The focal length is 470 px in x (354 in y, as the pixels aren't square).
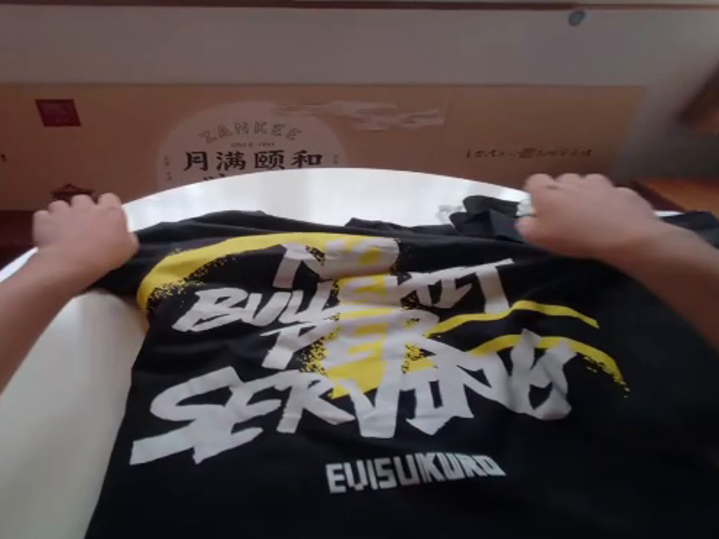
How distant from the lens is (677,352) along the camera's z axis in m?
0.377

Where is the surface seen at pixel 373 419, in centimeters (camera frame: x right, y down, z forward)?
(0.6, 13.4, 35.7)

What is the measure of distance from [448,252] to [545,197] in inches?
4.46

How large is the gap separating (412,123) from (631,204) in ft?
3.698

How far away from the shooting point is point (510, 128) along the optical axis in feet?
4.800

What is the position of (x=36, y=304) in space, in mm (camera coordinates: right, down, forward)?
(-216, 33, 293)

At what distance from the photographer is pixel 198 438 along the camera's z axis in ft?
1.081

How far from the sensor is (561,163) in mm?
1641

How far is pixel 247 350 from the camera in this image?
1.281 feet

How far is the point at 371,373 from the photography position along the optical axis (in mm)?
396

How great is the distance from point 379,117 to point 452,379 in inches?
46.40

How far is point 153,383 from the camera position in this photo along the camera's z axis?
35.2 centimetres

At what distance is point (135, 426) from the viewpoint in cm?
32.2

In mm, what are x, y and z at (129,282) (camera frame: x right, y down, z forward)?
(-224, 18, 434)

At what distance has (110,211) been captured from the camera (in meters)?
0.403

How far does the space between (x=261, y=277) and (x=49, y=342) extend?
198 mm
